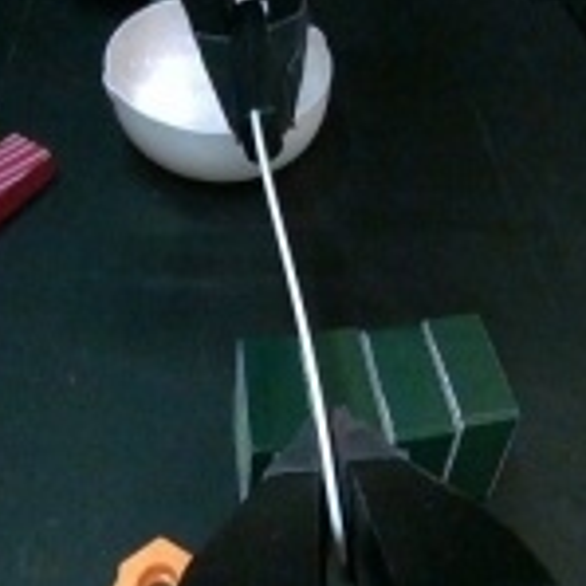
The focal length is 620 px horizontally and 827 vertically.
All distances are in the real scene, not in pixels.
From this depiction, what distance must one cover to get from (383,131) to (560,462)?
0.179 m

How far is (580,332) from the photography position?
0.273 metres

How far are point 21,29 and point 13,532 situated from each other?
27.2 centimetres

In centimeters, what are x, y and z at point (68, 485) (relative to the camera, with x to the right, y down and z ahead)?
(-7.8, 5.1, 21.6)

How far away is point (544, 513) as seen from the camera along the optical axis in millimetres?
219

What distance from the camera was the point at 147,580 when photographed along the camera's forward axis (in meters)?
0.182

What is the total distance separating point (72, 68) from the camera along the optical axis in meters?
0.371

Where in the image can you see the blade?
[285, 237]

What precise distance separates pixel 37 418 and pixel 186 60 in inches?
7.63

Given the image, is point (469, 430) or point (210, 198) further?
point (210, 198)

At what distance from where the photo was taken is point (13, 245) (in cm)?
28.4

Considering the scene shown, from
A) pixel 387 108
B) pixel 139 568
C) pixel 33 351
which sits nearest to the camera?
pixel 139 568

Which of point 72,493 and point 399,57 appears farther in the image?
point 399,57

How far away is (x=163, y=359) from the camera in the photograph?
0.822 ft

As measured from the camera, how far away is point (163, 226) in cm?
29.8

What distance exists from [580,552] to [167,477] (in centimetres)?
14.9

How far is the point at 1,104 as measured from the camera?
1.139 feet

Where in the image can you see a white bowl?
(202, 88)

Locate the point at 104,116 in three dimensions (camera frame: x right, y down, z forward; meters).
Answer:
(-0.103, -0.072, 0.347)
